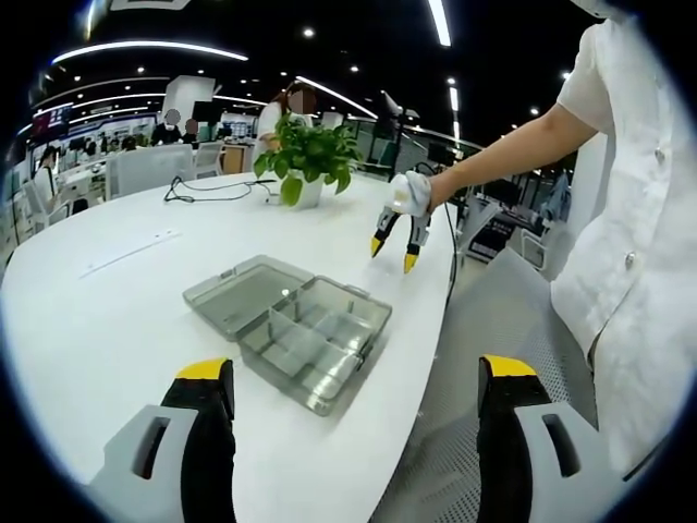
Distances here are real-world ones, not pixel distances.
Calculate the distance from the spot at column 245, row 182 to the spot at column 347, row 74. Tell me briefly. Roughly 4.337 m in a straight line.
Find the distance between the spot at column 486, row 386 and the camera. Tell me briefly. Its depth is about 0.078 m.
Tell me the distance from the camera to the spot at column 404, row 278. Tell me briefly. About 0.465 m from the camera.
